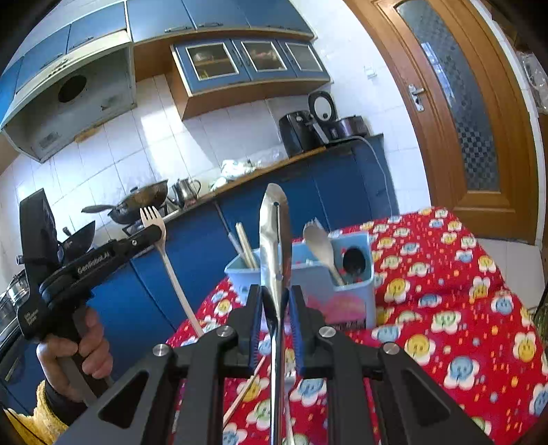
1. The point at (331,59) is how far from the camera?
124.5 centimetres
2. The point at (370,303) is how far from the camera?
21.7 centimetres
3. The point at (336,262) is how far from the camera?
26.6 centimetres
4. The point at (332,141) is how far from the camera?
127.0 centimetres
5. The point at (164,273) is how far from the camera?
66.3 centimetres
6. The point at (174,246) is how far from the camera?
68.3 centimetres
